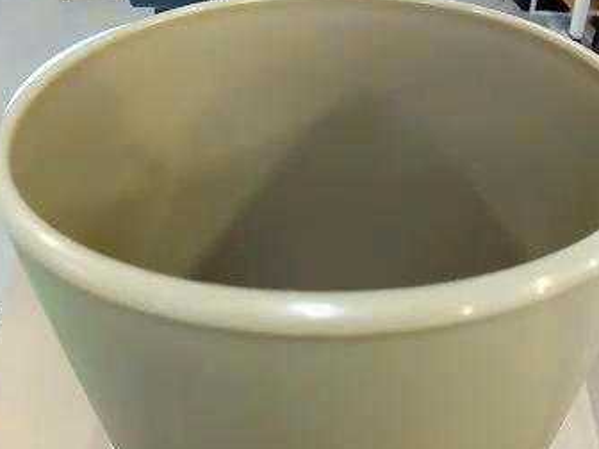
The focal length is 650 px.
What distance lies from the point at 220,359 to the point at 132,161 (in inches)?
2.32

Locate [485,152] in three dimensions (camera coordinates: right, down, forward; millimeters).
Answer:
(33, -13, 110)

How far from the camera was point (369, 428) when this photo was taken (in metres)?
0.059

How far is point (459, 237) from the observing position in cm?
11.9

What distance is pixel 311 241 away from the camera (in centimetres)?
13.1

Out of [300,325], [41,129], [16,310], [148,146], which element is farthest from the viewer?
[16,310]

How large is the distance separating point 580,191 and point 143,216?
7.2cm

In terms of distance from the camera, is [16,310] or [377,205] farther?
[16,310]

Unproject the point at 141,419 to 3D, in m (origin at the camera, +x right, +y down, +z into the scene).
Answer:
(-0.018, 0.021, 0.068)

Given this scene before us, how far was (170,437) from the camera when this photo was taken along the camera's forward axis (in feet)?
0.222

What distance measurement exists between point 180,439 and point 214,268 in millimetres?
62

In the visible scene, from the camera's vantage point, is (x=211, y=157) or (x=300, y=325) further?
(x=211, y=157)

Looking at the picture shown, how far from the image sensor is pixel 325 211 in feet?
0.420

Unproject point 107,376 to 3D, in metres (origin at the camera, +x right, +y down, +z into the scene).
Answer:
(-0.021, 0.016, 0.066)

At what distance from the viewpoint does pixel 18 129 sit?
76mm

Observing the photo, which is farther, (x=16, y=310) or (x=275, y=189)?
(x=16, y=310)

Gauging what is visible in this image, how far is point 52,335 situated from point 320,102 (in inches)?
18.34

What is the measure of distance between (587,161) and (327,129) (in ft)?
0.161

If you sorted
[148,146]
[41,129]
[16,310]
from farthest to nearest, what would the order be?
[16,310], [148,146], [41,129]

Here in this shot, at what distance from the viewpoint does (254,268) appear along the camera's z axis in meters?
0.131

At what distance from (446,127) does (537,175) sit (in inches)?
0.76

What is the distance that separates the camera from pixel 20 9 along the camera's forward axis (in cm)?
332.7

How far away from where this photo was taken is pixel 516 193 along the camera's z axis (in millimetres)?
107
